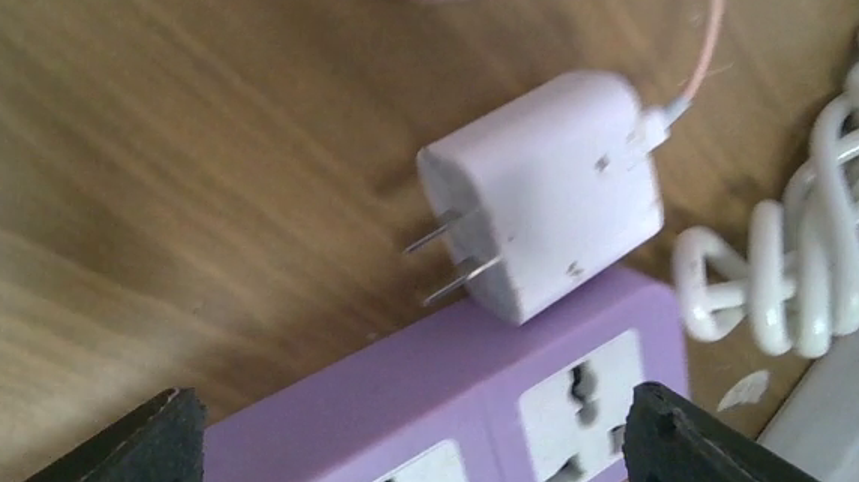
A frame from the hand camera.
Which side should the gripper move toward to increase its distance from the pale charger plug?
Left.

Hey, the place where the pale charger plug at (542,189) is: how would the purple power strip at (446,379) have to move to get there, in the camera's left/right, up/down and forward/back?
1.9 cm to the right, 3.9 cm up, 0.3 cm back.

